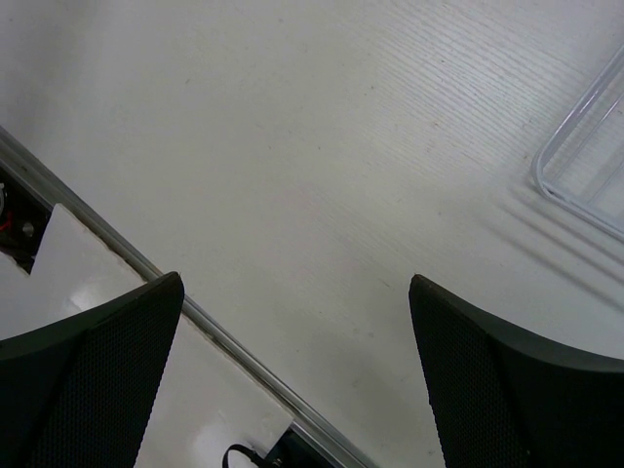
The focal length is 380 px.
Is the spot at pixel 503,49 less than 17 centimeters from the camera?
no

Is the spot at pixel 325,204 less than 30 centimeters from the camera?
no

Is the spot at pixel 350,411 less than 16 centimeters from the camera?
no

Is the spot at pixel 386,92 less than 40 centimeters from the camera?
yes

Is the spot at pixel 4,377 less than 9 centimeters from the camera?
yes

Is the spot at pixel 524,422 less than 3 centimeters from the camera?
no

